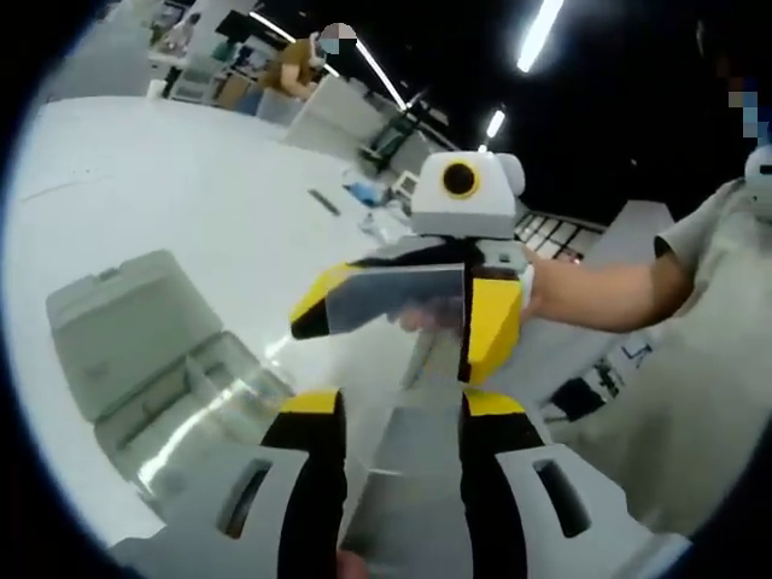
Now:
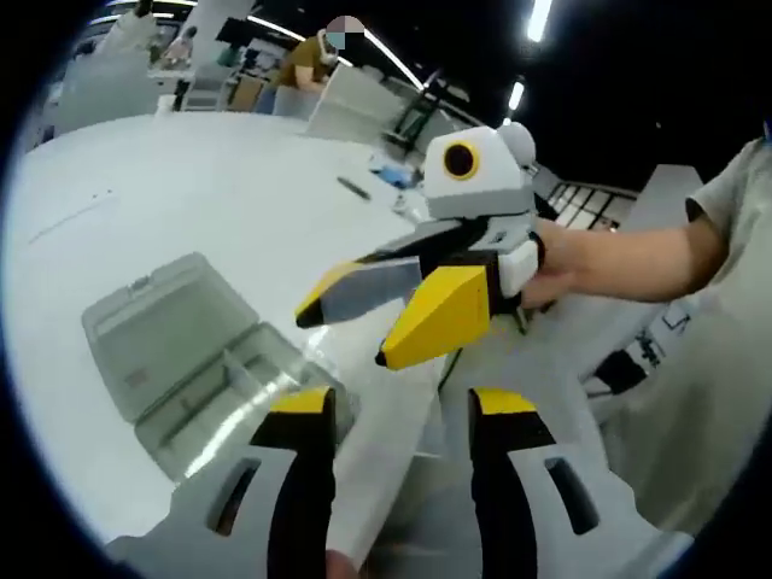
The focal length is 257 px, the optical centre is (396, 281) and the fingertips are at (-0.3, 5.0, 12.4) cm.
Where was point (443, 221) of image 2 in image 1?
[428, 237]
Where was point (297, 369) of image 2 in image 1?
[253, 377]
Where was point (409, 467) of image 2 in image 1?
[366, 484]
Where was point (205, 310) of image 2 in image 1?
[171, 311]
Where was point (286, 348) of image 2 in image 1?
[245, 357]
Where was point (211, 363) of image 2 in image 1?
[174, 367]
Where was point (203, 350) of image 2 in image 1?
[166, 353]
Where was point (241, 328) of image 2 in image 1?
[205, 335]
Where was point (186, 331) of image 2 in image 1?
[149, 330]
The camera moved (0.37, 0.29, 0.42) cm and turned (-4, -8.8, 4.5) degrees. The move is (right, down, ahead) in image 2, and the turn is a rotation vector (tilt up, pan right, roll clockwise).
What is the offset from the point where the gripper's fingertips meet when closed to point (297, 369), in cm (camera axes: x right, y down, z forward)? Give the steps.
Match in image 1: (253, 377)
Lens distortion: too large to triangulate
Depth ≈ 21.4 cm
Right of the camera ≈ -9.1 cm
Down from the camera ≈ 8.1 cm
From the fingertips = (right, down, depth) − fingertips = (-9.1, 8.1, 21.4) − (-0.3, 5.0, 12.4) = (-8.8, 3.1, 9.0) cm
If I closed now, would that point be between the fingertips? no
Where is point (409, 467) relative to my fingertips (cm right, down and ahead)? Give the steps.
Match in image 1: (366, 484)
Lens distortion: too large to triangulate
Depth ≈ 21.5 cm
Right of the camera ≈ 1.3 cm
Down from the camera ≈ 19.3 cm
From the fingertips = (right, down, depth) − fingertips = (1.3, 19.3, 21.5) − (-0.3, 5.0, 12.4) = (1.6, 14.3, 9.1) cm
If I closed now, would that point be between the fingertips? no
